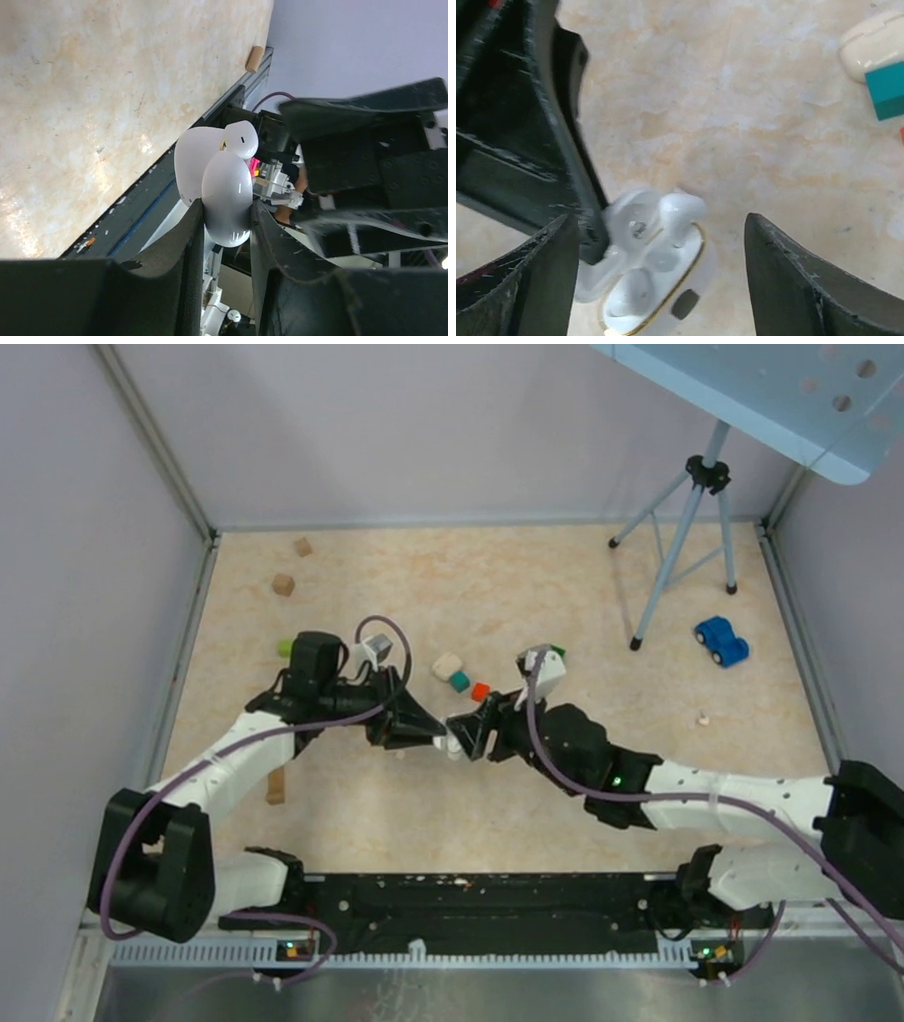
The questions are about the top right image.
Input: Figure out the distance from the fingertips to the open white charging case near (x=649, y=292). (Unit: centimetres)
Output: About 3.3 cm.
